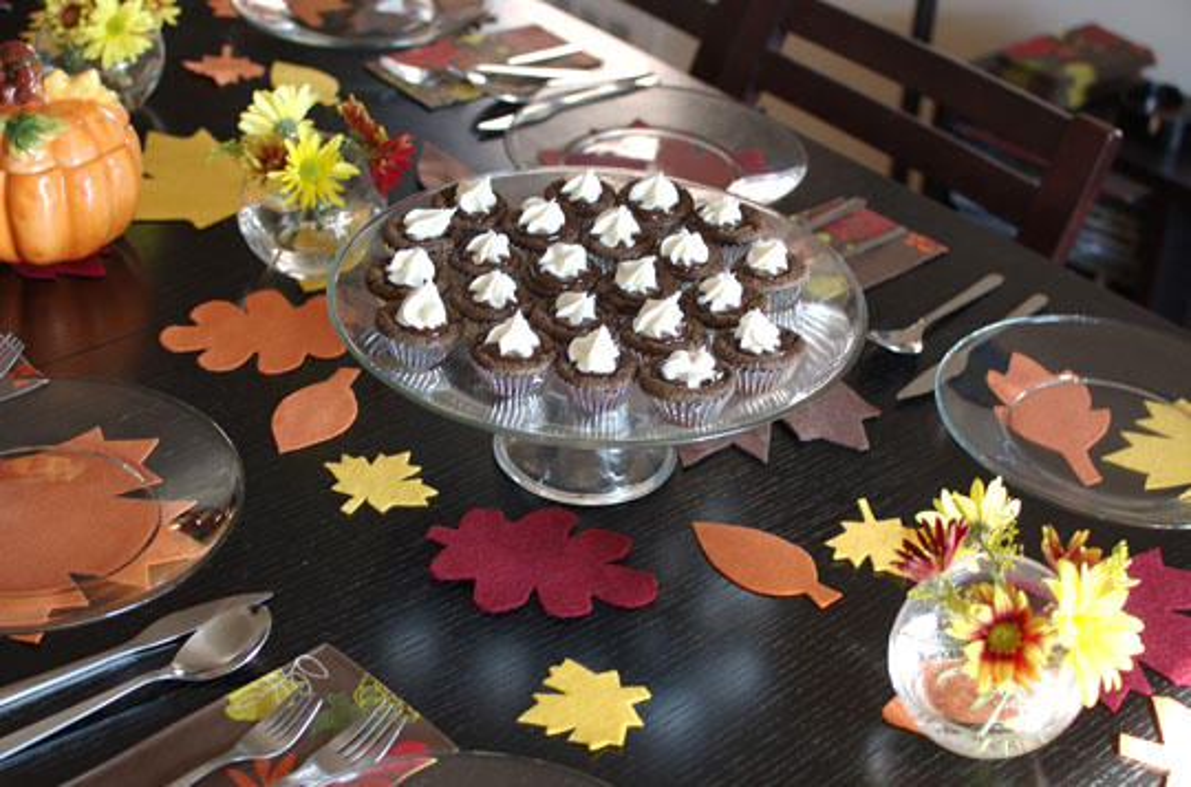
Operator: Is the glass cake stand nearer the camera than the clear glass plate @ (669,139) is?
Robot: Yes.
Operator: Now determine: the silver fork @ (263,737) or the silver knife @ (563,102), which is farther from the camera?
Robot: The silver knife.
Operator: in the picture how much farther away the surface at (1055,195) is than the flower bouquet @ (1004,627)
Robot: 55cm.
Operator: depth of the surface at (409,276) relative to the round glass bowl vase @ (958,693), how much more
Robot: 19cm.
